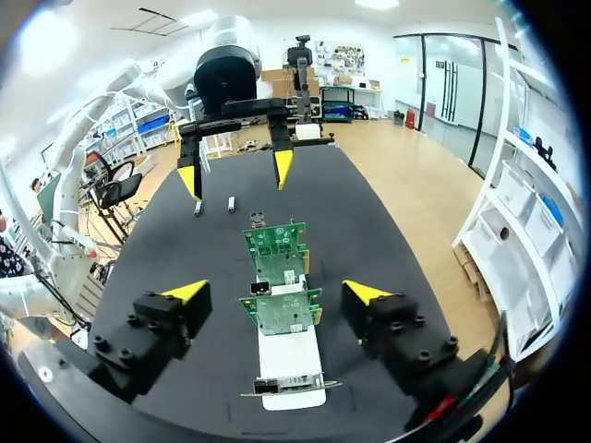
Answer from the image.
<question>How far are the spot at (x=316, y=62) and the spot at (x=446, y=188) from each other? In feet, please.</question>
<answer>Roughly 10.6 feet.</answer>
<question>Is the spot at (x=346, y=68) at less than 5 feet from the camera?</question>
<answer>No.</answer>
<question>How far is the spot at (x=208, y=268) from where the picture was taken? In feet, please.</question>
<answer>Roughly 1.1 feet.</answer>
